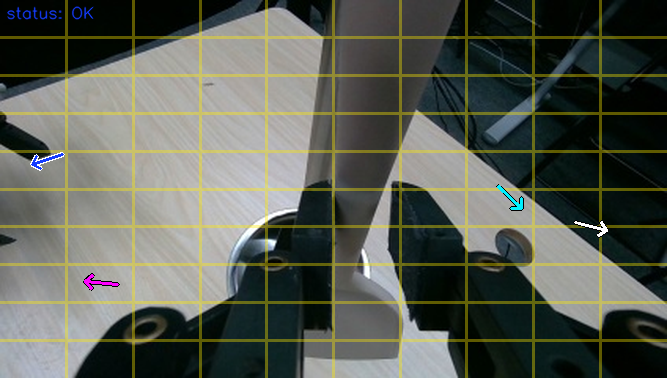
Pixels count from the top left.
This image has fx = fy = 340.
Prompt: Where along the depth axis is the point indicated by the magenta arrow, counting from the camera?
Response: About 32.5 centimeters

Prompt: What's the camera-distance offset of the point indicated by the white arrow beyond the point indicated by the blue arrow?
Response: About 87.4 centimeters

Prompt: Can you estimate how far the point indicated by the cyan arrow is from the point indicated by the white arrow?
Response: About 112.0 centimeters

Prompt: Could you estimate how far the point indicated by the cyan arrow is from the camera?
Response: About 44.8 centimeters

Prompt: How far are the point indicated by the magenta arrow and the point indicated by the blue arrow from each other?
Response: About 16.4 centimeters

